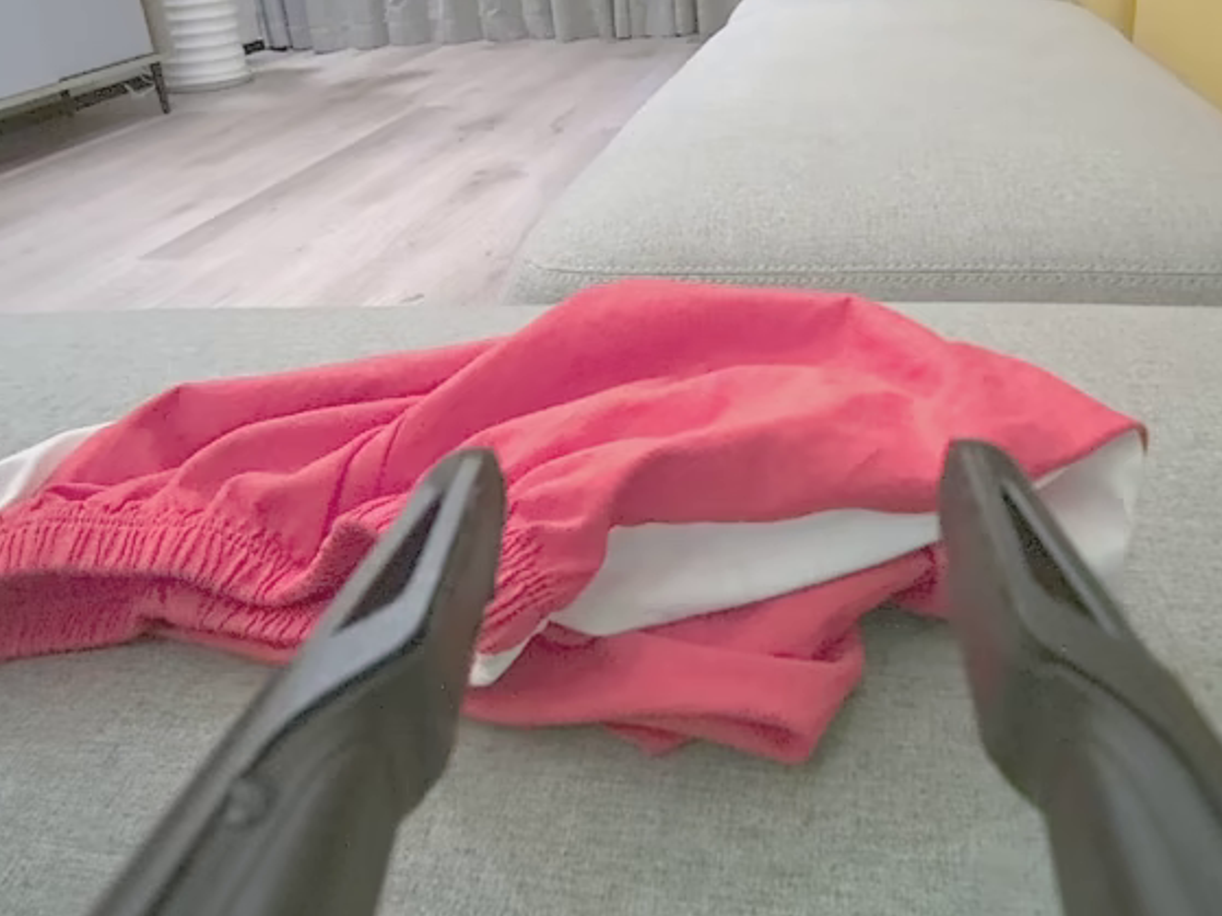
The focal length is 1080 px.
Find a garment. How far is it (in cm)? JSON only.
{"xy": [805, 429], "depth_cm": 23.2}
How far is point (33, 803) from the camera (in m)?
0.24
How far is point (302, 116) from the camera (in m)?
2.79
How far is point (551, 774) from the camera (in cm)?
23.8
